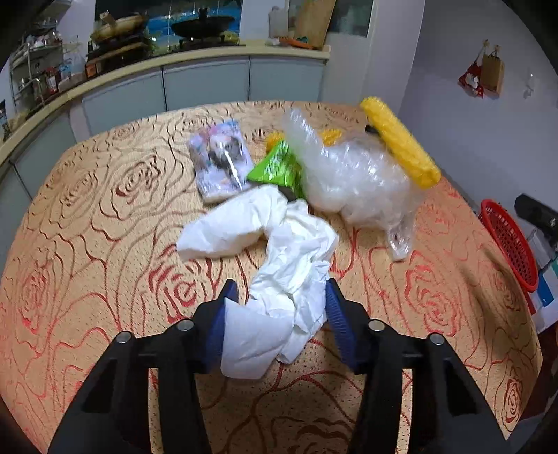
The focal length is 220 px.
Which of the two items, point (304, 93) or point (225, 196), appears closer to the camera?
point (225, 196)

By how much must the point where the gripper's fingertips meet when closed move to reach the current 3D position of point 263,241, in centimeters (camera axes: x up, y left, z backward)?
(2.8, 1.1, -2.4)

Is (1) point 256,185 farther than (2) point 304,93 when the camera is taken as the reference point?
No

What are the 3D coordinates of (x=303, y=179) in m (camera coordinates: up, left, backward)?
(0.040, -0.019, -0.161)

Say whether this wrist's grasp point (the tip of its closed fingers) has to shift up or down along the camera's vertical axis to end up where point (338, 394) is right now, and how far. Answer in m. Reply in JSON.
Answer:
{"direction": "down", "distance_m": 0.056}

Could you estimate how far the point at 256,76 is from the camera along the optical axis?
29.58 inches

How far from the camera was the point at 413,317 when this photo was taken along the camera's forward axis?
4.88 inches

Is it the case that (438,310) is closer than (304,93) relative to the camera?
Yes

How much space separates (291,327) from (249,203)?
75 mm

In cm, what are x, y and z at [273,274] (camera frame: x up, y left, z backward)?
(-2.1, 0.2, -10.3)

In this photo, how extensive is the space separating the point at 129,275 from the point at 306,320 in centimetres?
12.4

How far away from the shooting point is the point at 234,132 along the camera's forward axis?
17.0 cm

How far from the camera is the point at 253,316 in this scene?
0.282 ft

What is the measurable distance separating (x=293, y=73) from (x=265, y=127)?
78.2 cm

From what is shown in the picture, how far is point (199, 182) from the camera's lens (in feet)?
0.553

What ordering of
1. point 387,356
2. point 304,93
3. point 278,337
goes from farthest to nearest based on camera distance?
1. point 304,93
2. point 278,337
3. point 387,356

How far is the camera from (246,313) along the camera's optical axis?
86 millimetres

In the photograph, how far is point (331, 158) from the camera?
134 millimetres

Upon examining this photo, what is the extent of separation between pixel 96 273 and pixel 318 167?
186 millimetres

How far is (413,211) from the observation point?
0.481 feet

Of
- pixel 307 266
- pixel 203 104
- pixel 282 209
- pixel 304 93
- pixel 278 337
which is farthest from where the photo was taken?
pixel 304 93

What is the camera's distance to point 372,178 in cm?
11.8

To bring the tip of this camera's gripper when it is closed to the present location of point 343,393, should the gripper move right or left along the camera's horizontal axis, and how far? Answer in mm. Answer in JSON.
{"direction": "right", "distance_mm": 37}

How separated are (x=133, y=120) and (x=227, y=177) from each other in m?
0.845

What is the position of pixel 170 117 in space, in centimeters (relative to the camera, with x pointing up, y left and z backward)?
(19.8, 18.8, -29.9)

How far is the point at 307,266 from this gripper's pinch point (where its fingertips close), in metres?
0.031

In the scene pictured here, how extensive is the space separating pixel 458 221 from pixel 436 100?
2113 millimetres
